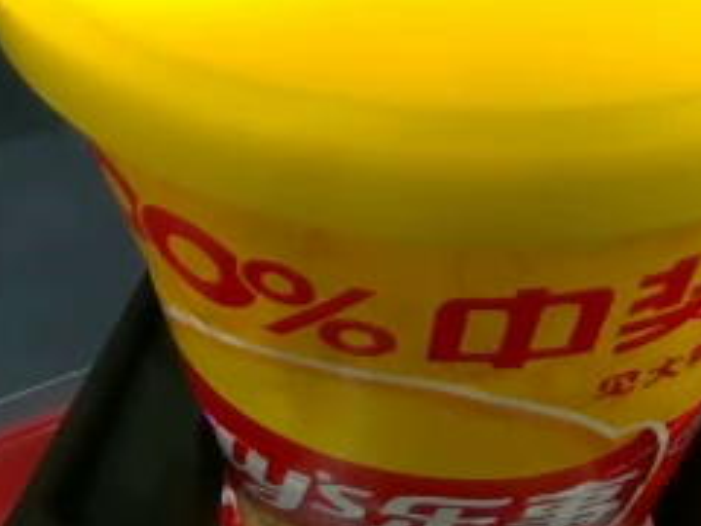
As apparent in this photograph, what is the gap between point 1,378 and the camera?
338mm

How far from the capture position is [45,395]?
1.089 ft

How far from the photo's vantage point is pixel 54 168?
0.413 meters

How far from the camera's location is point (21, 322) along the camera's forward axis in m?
0.355
